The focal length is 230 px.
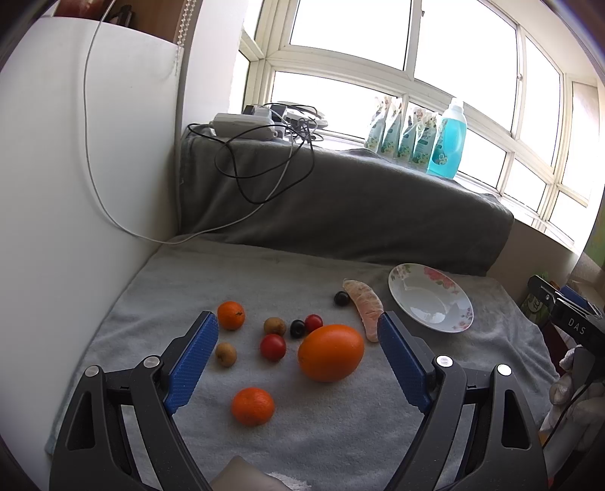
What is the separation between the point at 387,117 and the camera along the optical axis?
0.675m

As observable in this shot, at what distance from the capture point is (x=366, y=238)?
0.472 m

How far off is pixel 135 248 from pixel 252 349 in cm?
25.1

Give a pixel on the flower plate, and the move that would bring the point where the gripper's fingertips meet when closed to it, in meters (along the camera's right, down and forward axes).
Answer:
(431,297), offset (0.254, 0.054, 0.254)

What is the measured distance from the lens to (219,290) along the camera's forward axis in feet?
1.091

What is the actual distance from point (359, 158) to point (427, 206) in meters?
0.177

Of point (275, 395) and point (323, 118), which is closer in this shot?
point (275, 395)

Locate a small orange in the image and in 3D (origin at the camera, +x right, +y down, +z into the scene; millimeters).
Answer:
(253, 406), at (-40, 140, 172)

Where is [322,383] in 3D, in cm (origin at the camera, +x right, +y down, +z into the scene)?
(2.7, 14.9, 23.1)

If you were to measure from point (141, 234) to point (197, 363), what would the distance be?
33.7cm

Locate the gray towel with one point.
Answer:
(340, 446)

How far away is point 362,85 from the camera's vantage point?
2.973 feet

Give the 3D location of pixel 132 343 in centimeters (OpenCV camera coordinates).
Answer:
(-20.4, 11.4, 21.6)

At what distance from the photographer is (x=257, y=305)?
322mm

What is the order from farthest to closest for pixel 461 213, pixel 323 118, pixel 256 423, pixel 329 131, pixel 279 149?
1. pixel 329 131
2. pixel 323 118
3. pixel 461 213
4. pixel 279 149
5. pixel 256 423

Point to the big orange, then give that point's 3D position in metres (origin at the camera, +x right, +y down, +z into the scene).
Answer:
[331,352], at (0.033, 0.100, 0.213)

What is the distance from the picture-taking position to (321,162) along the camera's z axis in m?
0.395

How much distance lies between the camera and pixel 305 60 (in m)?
0.819

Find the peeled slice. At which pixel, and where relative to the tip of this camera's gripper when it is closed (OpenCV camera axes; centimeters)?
(366, 303), offset (10.3, 4.4, 20.3)

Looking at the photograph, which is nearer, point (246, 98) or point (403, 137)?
point (403, 137)

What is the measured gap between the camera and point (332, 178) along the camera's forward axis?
0.408m

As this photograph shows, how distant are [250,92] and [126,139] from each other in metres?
0.873
